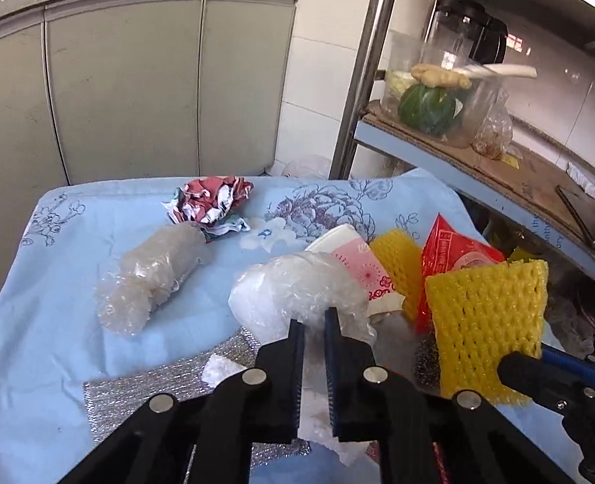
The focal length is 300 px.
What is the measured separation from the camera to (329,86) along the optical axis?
90.0 cm

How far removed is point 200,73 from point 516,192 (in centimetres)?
77.1

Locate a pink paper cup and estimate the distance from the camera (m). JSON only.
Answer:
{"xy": [361, 258], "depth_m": 0.221}

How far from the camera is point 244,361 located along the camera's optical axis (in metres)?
0.180

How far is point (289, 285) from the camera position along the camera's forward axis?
4.74 inches

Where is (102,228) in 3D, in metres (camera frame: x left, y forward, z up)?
(0.187, 0.246, 0.013)

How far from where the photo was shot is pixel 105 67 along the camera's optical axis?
463mm

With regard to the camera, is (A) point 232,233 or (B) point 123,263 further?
(A) point 232,233

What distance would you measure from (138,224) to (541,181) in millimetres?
635

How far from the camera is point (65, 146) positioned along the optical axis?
1.573 ft

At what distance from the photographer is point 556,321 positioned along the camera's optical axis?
1.603ft

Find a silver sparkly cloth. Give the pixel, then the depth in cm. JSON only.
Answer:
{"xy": [141, 391], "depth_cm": 15.6}

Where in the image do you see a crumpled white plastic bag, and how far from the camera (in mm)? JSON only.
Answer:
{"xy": [298, 293], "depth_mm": 118}

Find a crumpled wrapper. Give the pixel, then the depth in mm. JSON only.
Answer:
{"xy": [212, 202], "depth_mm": 244}

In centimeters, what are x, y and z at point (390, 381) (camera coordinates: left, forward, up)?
(-2.5, 7.4, -3.9)

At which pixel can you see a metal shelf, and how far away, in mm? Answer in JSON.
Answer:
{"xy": [537, 185], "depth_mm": 401}

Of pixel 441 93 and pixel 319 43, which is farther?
pixel 319 43

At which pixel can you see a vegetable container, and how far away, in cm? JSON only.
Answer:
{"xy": [435, 107], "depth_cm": 41.2}

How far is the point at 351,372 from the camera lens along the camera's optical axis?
8.2cm

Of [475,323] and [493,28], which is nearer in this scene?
[475,323]

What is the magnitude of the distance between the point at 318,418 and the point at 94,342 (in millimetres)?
162

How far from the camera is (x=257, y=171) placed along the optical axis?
3.778ft

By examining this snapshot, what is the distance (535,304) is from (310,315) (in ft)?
0.341
